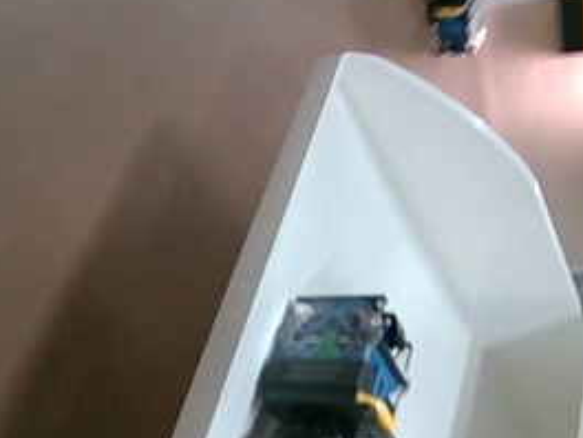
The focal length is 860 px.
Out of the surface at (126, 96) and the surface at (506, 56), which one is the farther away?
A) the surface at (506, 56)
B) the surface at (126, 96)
A
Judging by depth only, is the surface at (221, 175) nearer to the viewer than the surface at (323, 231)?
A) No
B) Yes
A
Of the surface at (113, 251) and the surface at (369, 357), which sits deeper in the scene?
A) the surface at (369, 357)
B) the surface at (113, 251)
B
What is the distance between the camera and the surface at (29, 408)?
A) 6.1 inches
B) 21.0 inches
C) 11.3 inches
C
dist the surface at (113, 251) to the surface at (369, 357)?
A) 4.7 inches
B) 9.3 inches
A
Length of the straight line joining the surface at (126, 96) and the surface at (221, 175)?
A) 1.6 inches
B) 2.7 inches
B
